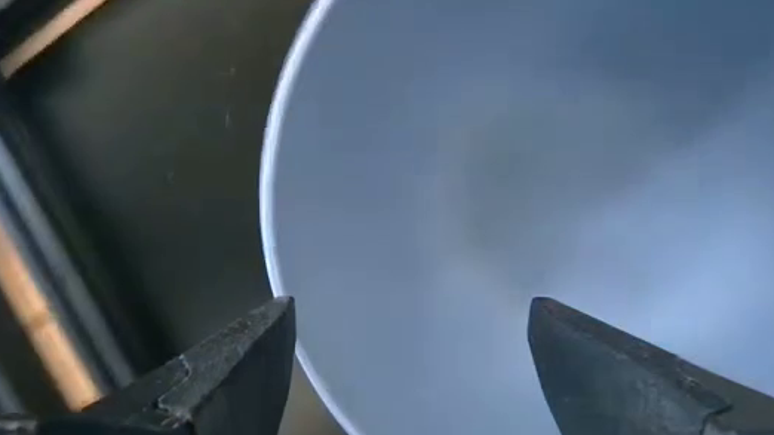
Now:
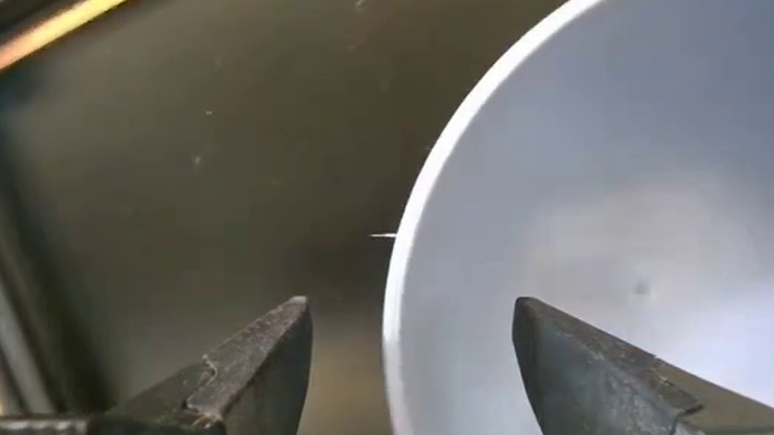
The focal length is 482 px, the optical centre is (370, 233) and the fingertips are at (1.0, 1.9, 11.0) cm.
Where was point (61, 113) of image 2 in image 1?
[96, 92]
